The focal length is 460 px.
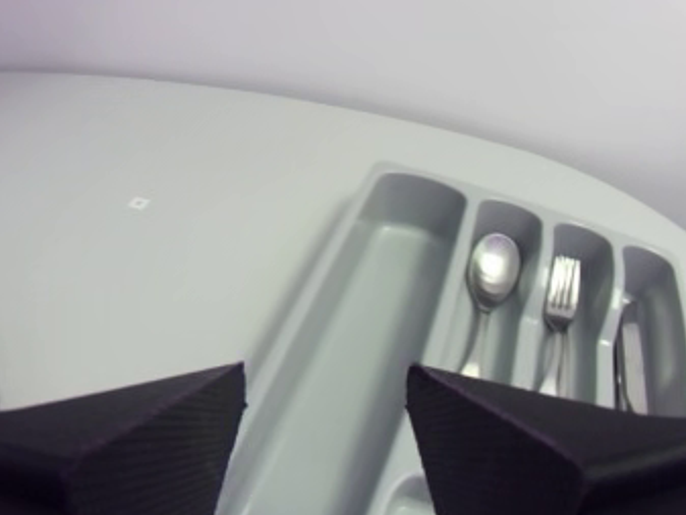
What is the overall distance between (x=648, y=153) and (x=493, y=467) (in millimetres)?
594

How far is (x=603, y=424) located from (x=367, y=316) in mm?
280

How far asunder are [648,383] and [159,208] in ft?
1.497

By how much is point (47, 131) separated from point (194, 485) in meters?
0.614

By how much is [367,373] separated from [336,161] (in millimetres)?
258

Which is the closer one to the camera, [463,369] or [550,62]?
[463,369]

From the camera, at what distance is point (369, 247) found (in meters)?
0.389

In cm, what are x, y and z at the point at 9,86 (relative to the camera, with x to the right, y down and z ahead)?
(-60.7, -31.2, 64.0)

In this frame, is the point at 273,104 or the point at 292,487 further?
the point at 273,104

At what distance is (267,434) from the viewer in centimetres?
25.8

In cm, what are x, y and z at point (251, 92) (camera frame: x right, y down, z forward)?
(-12.6, -22.8, 60.4)

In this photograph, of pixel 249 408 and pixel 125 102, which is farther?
pixel 125 102

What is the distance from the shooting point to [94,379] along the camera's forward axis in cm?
28.3

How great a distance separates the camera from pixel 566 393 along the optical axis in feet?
0.970

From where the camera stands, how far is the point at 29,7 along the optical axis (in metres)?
0.600

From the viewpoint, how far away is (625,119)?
48.4 centimetres

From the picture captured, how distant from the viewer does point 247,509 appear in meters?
0.232

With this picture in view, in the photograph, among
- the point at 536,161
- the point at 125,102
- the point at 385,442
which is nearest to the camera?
the point at 385,442

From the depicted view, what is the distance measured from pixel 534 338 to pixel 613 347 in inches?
2.66

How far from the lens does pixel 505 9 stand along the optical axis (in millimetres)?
451

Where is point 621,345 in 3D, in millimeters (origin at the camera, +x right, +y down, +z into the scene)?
(230, 72, 327)

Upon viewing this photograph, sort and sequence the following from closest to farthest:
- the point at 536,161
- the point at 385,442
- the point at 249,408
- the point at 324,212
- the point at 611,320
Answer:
the point at 249,408 → the point at 385,442 → the point at 611,320 → the point at 324,212 → the point at 536,161

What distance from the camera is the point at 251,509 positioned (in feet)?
0.763
